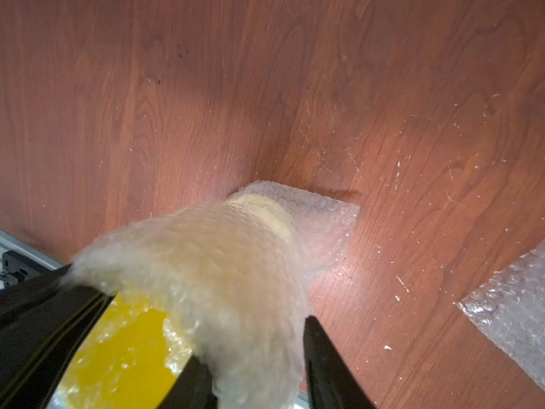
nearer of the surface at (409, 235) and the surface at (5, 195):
The surface at (409, 235).
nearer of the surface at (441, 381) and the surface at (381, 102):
The surface at (381, 102).
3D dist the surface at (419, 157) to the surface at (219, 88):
18.3 centimetres.
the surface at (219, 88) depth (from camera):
20.9 centimetres.
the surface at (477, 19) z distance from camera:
16.2 centimetres.
